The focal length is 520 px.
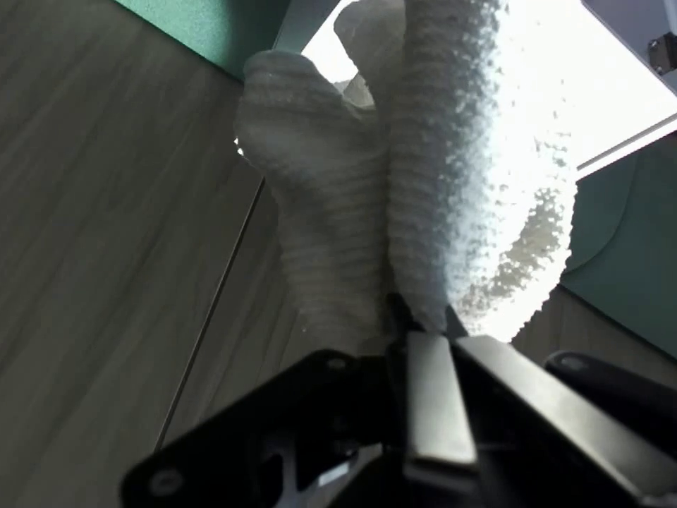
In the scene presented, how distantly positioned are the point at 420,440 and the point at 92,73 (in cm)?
93.9

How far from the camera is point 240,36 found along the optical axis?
0.924 m

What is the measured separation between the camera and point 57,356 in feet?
2.357

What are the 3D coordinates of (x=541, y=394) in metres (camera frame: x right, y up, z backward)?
(0.039, -0.027, -0.101)

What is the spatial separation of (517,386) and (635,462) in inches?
1.14

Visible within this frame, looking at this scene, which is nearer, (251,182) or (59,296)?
(59,296)

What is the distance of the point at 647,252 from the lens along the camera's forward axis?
1.190m

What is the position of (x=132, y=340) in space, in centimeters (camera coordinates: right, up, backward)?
(-30.9, -13.0, -76.8)

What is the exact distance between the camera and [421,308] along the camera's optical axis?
16.8cm

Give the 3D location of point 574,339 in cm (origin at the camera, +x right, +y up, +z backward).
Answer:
(54.6, -19.9, -121.5)

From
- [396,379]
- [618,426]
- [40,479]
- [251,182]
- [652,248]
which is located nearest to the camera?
[618,426]

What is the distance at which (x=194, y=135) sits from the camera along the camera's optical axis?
0.913 m

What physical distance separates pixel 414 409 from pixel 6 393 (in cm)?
76.1

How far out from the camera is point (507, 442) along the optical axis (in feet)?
0.321

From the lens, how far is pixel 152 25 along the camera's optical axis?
94.1 cm

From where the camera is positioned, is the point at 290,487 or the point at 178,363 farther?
the point at 178,363

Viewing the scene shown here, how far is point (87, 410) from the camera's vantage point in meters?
0.718

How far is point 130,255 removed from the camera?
79.9 cm

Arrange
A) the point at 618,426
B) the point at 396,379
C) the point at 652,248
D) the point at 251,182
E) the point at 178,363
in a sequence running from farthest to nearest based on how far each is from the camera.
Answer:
the point at 652,248 > the point at 251,182 > the point at 178,363 > the point at 396,379 > the point at 618,426

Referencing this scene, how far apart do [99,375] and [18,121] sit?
0.405 m

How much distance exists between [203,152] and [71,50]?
26.5 cm

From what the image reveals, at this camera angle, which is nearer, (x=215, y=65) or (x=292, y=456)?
(x=292, y=456)

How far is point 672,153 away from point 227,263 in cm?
102.4
